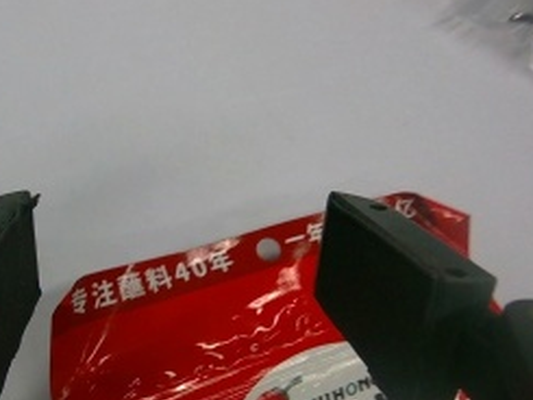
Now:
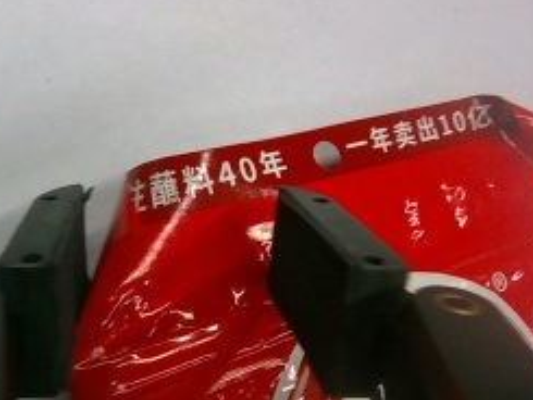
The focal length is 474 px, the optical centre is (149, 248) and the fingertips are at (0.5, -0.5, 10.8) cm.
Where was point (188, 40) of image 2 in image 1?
[175, 157]
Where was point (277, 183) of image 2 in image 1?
[224, 276]
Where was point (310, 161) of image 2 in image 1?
[253, 256]
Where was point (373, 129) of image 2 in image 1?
[309, 225]
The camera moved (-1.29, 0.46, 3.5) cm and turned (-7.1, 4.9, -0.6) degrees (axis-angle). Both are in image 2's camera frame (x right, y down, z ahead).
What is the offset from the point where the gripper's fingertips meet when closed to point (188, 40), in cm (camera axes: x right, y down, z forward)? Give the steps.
Match in image 1: (175, 157)
Lens distortion: small
With the camera's turn undone = (175, 157) rotated by (7.1, -4.9, 0.6) degrees = (136, 94)
Parallax in y = 94 − 40 = 54 px
Pixels from centre = 94 − 248 = -154 px
Depth = (focal length × move down − pixels from centre × move ahead) / parallax = (474 × 0.46 − (-154) × 3.5) / 54 = (218.04 − (-539)) / 54 = 757.04 / 54 = 14.0 cm
Right of the camera = (x − centre x) × depth / focal length = (188 − 149) × 14.0 / 474 = 1.2 cm
Down from the camera = (y − centre y) × depth / focal length = (40 − 248) × 14.0 / 474 = -6.1 cm
From the fingertips = (right, down, depth) − fingertips = (1.2, -6.1, 14.0) − (0.5, -0.5, 10.8) = (0.7, -5.6, 3.2) cm
Between the fingers? no
